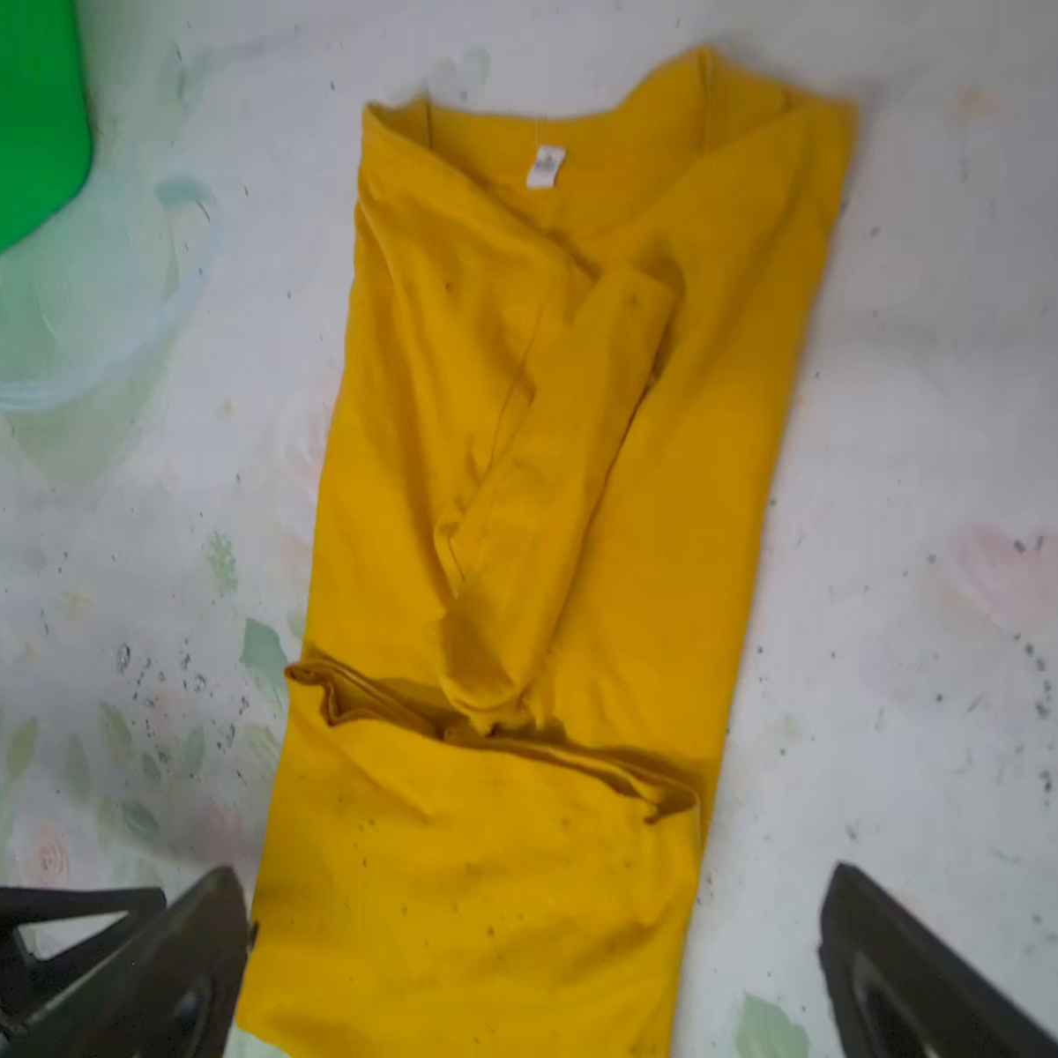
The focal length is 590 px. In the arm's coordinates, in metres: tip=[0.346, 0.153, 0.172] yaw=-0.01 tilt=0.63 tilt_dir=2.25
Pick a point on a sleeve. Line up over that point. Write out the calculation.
Sleeve: at (527, 512)
Spot straight below the gripper: (691, 698)
Error right in the image: about -0.062 m
Error up in the image: about 0.069 m
Image right, in the arm's axes = (cos(yaw), sin(yaw)) = (cos(-0.01), sin(-0.01)) = (1.000, -0.010)
Image up, in the arm's axes = (-sin(yaw), cos(yaw)) = (0.010, 1.000)
Move = error right * image right + error up * image up = -0.062 * (1.000, -0.010) + 0.069 * (0.010, 1.000) = (-0.061, 0.070) m
New position = tip + move = (0.346, 0.153) + (-0.061, 0.070) = (0.285, 0.223) m
Length of the move = sqrt((-0.061)^2 + 0.070^2) = 0.093 m
Lined up already (within 0.02 m)? 0.093 >= 0.02, so no
